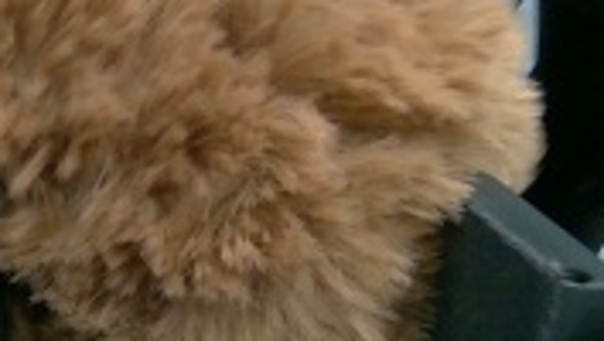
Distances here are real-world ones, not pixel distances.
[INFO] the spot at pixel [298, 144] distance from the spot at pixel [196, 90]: 0.013 m.
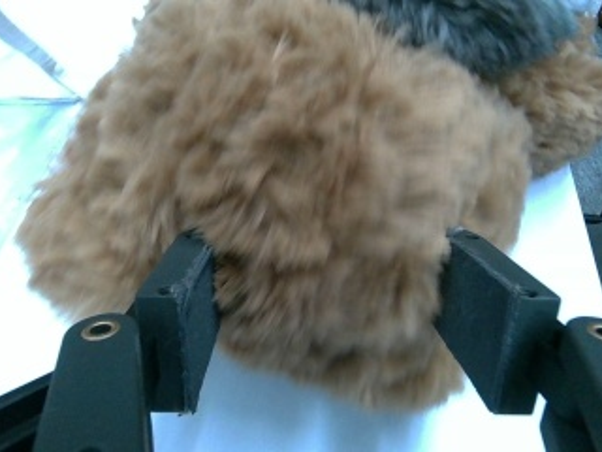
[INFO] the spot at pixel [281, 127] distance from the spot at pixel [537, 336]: 0.059 m.
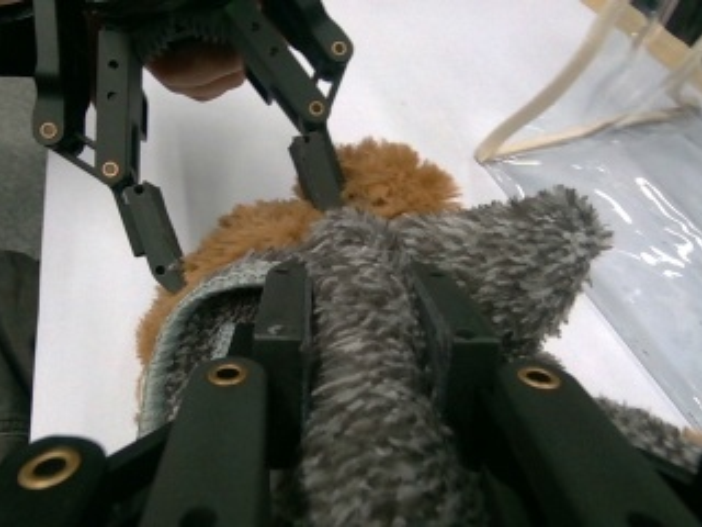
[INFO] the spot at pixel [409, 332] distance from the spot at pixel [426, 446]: 0.021 m.
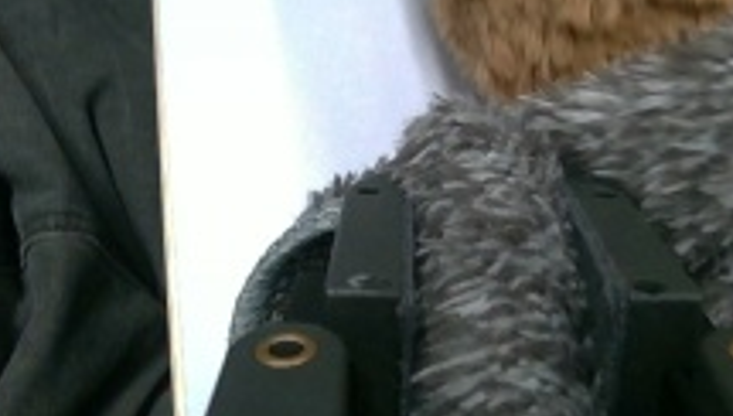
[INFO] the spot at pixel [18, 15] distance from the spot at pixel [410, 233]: 0.307 m.
